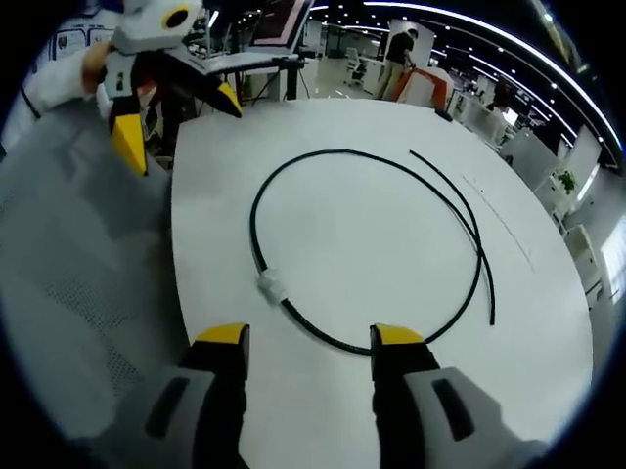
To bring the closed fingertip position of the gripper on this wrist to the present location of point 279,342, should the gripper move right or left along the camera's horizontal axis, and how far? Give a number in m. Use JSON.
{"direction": "left", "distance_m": 0.034}

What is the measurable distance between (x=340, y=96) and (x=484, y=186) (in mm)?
3263

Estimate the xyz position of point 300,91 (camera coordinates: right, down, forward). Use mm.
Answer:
(-123, -1401, 1650)

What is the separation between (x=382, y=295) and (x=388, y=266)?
0.037m

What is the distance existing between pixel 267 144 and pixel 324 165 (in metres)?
0.118

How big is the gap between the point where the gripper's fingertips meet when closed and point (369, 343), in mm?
76

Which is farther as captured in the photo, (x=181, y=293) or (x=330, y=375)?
(x=181, y=293)

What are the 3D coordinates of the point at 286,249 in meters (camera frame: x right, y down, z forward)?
(-0.029, 0.016, 0.221)

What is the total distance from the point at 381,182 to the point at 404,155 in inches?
5.26

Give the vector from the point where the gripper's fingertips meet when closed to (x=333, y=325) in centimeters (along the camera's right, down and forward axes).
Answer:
(1.4, 2.2, 5.2)

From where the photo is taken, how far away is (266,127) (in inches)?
15.26

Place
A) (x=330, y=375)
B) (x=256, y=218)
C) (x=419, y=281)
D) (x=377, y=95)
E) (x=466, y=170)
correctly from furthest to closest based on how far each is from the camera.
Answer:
(x=377, y=95) → (x=466, y=170) → (x=256, y=218) → (x=419, y=281) → (x=330, y=375)

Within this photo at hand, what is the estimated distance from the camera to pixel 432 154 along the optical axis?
41.3cm

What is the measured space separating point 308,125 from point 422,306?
404 mm

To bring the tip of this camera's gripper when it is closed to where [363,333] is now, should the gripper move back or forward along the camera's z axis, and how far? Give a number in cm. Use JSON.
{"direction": "forward", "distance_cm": 4.9}

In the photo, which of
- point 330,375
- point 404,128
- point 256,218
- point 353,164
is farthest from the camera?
point 404,128

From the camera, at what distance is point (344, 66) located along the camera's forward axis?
3650mm

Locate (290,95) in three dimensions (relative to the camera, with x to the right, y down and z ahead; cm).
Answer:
(-7.3, -45.8, 56.0)

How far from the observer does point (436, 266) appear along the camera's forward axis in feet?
0.745

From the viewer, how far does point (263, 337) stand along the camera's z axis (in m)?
0.164

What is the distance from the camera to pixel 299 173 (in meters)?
0.300

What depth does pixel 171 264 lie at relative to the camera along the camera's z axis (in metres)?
0.212

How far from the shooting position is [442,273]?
0.726 feet

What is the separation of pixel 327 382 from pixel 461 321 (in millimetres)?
170

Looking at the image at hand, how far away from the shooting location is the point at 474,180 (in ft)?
1.262

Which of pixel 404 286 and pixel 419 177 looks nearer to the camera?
pixel 404 286

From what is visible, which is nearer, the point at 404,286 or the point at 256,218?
the point at 404,286
